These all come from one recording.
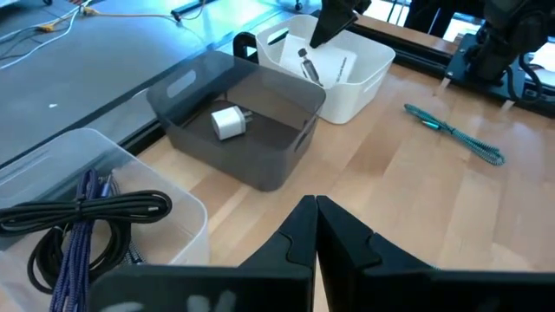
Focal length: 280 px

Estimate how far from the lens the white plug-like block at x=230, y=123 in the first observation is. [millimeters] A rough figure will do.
The z-distance from the camera to the white plug-like block at x=230, y=123 in the first observation is 385 mm.

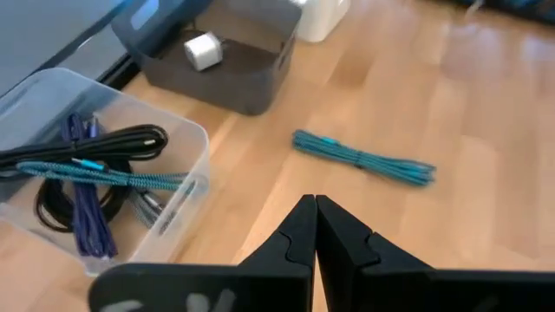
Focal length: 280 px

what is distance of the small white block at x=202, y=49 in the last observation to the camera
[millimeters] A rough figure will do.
The camera's distance to the small white block at x=202, y=49 in the last observation comes out to 366 mm.

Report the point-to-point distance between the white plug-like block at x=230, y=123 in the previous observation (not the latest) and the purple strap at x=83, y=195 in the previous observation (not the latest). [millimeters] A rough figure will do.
The white plug-like block at x=230, y=123 in the previous observation (not the latest) and the purple strap at x=83, y=195 in the previous observation (not the latest) sit about 189 mm from each other.

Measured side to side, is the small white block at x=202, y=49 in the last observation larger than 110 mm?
no

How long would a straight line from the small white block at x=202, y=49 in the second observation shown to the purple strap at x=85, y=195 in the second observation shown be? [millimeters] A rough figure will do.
The 3D distance between the small white block at x=202, y=49 in the second observation shown and the purple strap at x=85, y=195 in the second observation shown comes to 222 mm.

